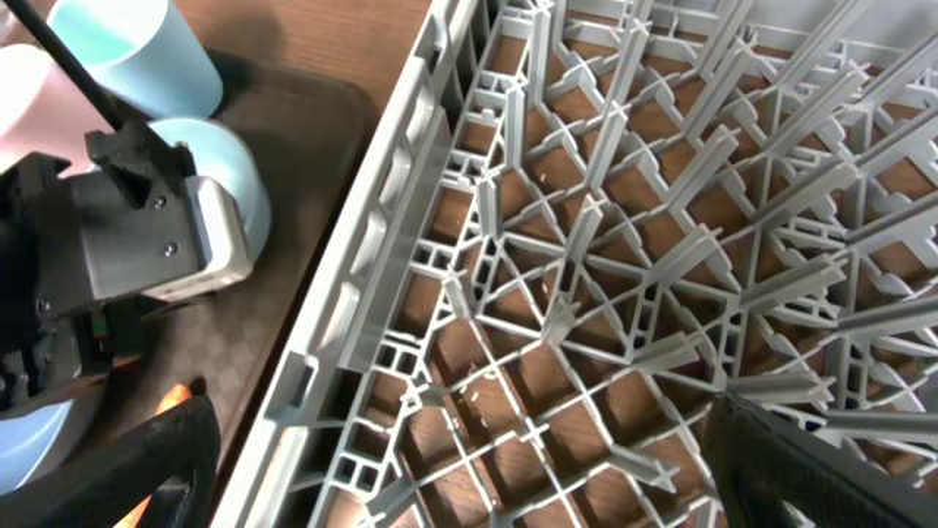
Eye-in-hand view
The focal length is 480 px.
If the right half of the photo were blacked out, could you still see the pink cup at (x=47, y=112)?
yes
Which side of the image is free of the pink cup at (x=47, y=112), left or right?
right
